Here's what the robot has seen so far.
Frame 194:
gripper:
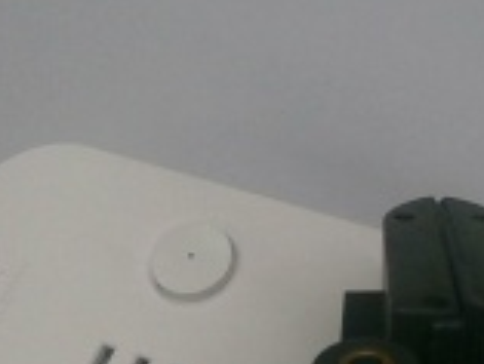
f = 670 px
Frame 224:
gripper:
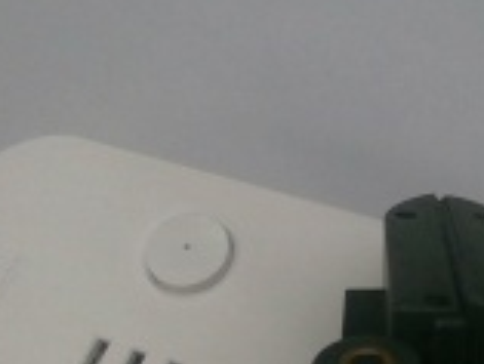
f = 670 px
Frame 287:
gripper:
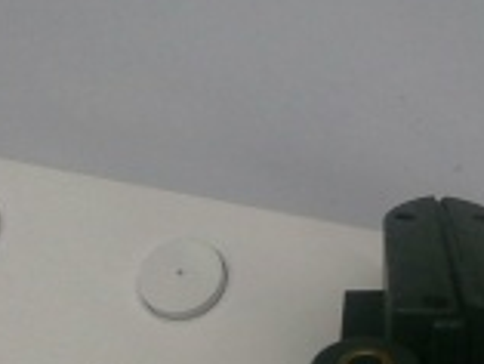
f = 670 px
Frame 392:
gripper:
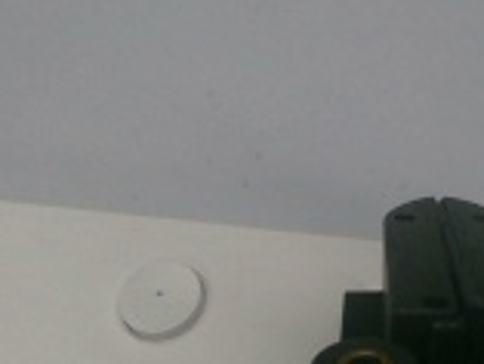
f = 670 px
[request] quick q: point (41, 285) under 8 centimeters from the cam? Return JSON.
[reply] {"answer": false}
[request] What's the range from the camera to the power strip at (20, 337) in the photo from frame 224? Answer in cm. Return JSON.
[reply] {"answer_cm": 11.3}
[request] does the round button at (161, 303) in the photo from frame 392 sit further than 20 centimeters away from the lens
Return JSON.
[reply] {"answer": false}
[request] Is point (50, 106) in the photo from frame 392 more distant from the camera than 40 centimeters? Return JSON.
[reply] {"answer": false}
